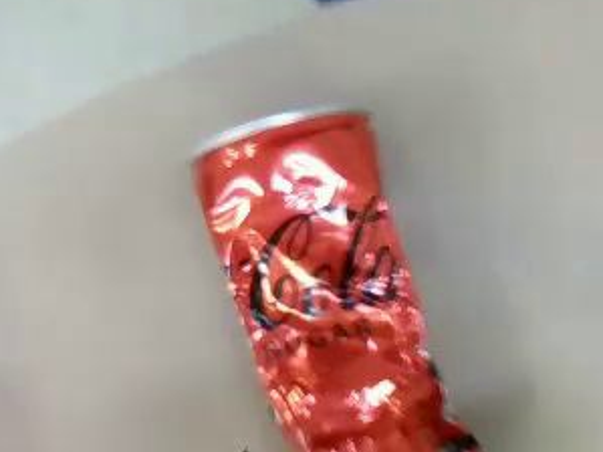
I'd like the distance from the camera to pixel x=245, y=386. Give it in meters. 0.224
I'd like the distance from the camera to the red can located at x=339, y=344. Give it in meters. 0.177
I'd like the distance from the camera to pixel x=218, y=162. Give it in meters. 0.183
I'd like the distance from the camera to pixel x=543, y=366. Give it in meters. 0.213
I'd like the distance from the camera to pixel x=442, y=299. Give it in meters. 0.218
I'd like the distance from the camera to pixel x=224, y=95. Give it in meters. 0.231
